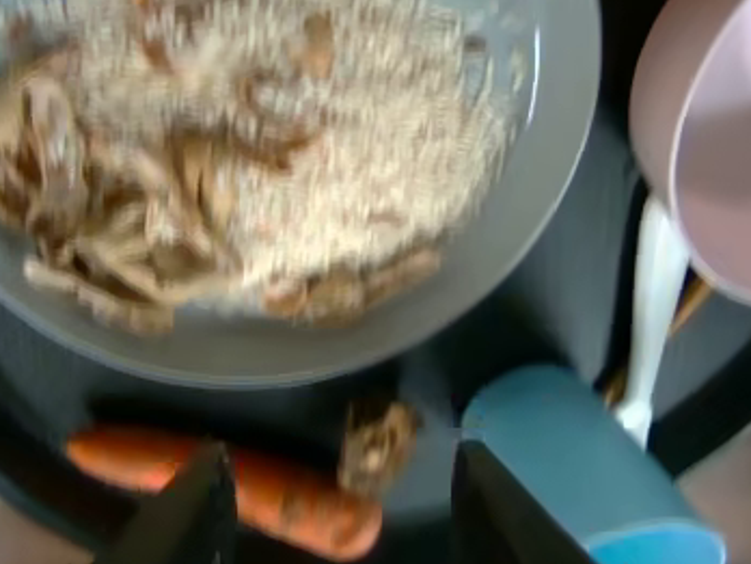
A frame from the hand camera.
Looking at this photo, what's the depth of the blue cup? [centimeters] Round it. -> 23 centimeters
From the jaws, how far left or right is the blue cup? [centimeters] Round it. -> 9 centimeters to the right
